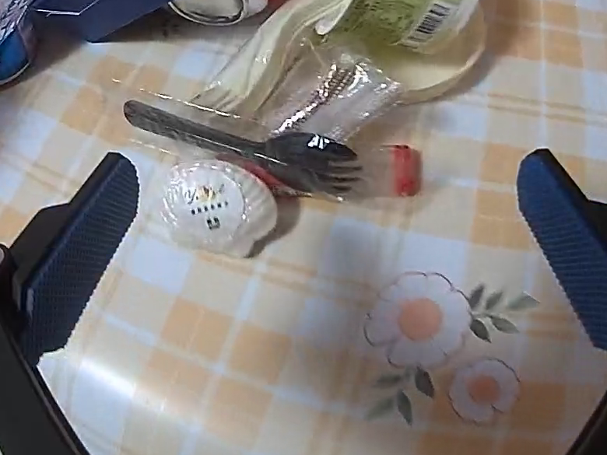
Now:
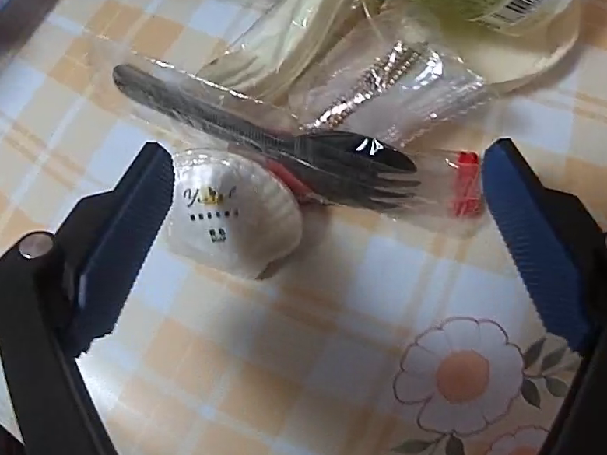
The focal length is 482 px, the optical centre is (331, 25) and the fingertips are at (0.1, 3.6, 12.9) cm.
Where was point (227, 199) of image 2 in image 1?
[218, 194]
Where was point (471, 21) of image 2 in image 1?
[393, 45]
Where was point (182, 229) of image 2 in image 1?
[184, 221]
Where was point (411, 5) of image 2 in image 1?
[343, 37]
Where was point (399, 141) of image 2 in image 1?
[342, 137]
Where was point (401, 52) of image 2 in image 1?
[338, 72]
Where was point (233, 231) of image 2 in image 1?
[224, 219]
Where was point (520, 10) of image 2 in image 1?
[428, 31]
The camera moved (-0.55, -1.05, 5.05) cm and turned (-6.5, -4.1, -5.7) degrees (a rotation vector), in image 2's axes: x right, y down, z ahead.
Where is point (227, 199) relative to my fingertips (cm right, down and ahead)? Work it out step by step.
Match in image 1: (218, 194)
Lens distortion: significant, but it mostly cancels in the depth
Corrected for the turn = (218, 194) rotated by (6.5, 4.1, 5.7) degrees = (244, 123)
Disparity in y = 123 - 199 = -76 px
Pixels from centre = 123 - 25 = 98 px
Depth = (focal length * move down - pixels from centre * move ahead) / disparity = (482 * (-1.05) - 98 * 5.05) / (-76) = (-506.1 - 494.9) / (-76) = -1001 / (-76) = 13.2 cm
Right of the camera: about -3.0 cm
Down from the camera: about 5.1 cm
From the fingertips = (right, down, depth) - fingertips = (-3.0, 5.1, 13.2) - (0.1, 3.6, 12.9) = (-3.1, 1.5, 0.3) cm
Between the fingers? maybe
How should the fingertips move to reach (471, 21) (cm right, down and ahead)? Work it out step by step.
Match in image 1: (393, 45)
Lens distortion: too large to triangulate
Estimated depth: about 16.5 cm
Right of the camera: about 5.0 cm
Down from the camera: about -0.1 cm
From the fingertips = (right, down, depth) - fingertips = (5.0, -0.1, 16.5) - (0.1, 3.6, 12.9) = (4.9, -3.7, 3.6) cm
Between the fingers? no
